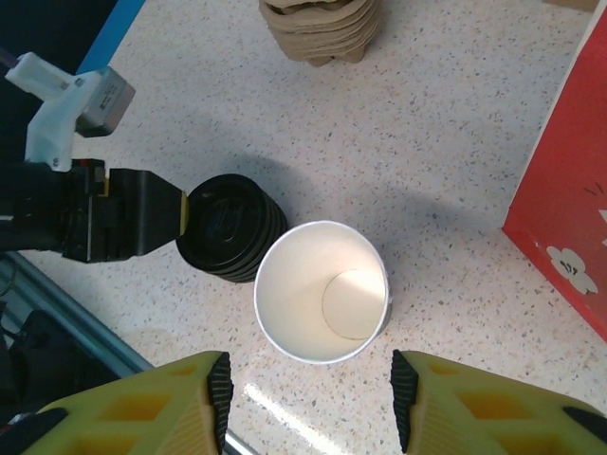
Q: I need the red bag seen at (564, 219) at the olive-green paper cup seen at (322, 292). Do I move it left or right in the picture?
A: Left
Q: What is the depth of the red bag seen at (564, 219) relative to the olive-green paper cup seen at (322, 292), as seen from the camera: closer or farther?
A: Closer
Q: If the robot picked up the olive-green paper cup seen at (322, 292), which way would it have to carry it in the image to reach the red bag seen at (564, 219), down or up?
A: Up
